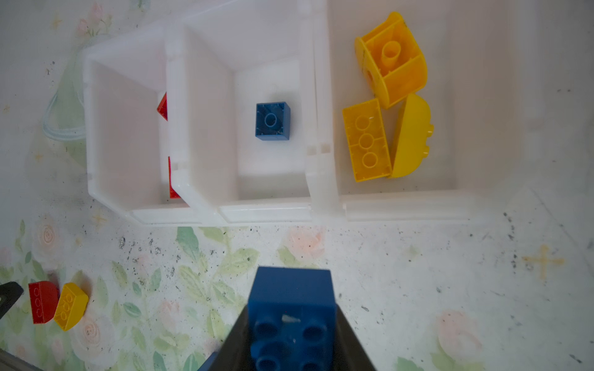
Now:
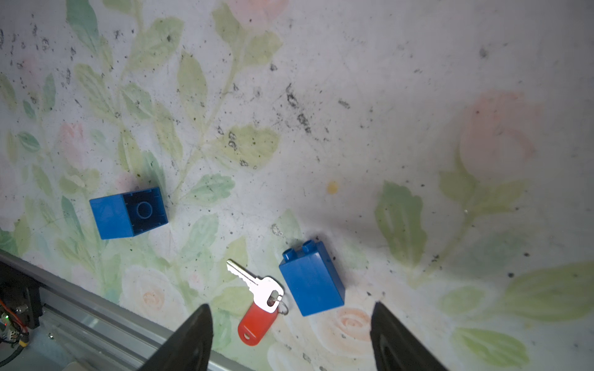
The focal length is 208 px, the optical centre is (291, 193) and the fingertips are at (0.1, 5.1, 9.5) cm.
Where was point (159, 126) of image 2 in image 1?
[239, 309]
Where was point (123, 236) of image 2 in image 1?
out of view
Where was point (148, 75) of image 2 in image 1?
[233, 278]
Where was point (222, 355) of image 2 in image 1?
out of view
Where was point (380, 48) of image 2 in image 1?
[381, 281]
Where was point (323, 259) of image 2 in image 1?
out of view
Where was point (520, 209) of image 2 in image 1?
out of view
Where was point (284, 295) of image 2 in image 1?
out of view
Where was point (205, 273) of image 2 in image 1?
out of view
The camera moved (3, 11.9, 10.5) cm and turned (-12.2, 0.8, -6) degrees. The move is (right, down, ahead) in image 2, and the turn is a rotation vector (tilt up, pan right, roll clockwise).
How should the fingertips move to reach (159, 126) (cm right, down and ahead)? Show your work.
Match in image 1: (239, 309)
Lens distortion: small, but non-square pixels can throw off triangulation
Estimated depth ~ 16.9 cm
Right of the camera ~ -10.8 cm
Down from the camera ~ -5.1 cm
Offset = (right, down, depth) - fingertips = (-10.8, -5.1, 16.9) - (0.1, 5.1, 9.5) = (-10.9, -10.2, 7.4) cm
Would the fingertips close on that exact spot? no
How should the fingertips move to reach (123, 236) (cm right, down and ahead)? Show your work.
Match in image 1: out of view, so can't triangulate
Estimated depth ~ 15.9 cm
Right of the camera ~ -12.9 cm
Down from the camera ~ 3.1 cm
Offset = (right, down, depth) - fingertips = (-12.9, 3.1, 15.9) - (0.1, 5.1, 9.5) = (-13.0, -2.0, 6.4) cm
Would the fingertips close on that exact spot? no
